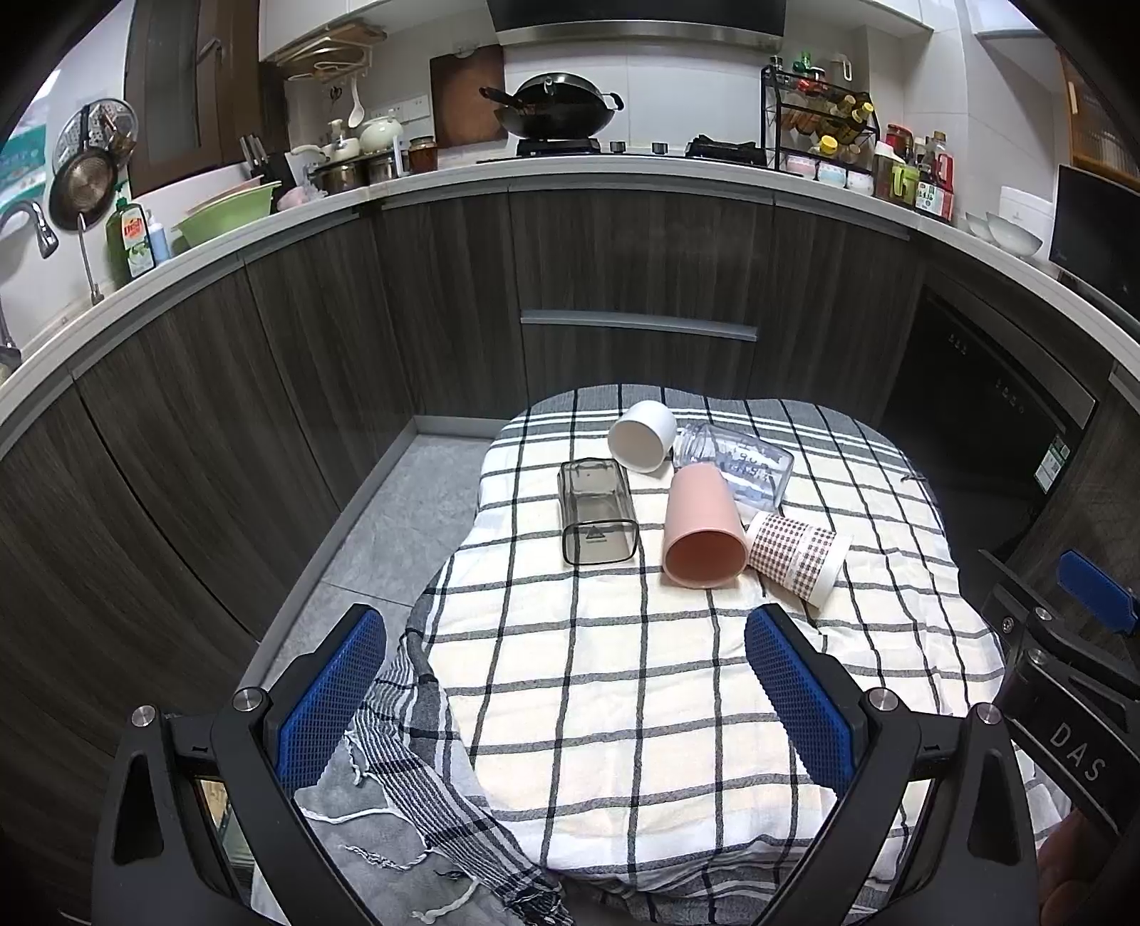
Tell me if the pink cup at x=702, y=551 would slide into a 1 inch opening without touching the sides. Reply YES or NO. NO
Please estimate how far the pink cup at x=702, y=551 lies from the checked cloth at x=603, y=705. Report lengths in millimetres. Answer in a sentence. As the crow flies, the pink cup at x=702, y=551 to the checked cloth at x=603, y=705 is 168 millimetres.
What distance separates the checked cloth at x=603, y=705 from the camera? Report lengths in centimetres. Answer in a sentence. The checked cloth at x=603, y=705 sits 30.1 centimetres from the camera.
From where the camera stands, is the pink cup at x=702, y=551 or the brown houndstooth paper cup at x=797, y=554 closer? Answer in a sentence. Between the pink cup at x=702, y=551 and the brown houndstooth paper cup at x=797, y=554, the one more in the foreground is the brown houndstooth paper cup.
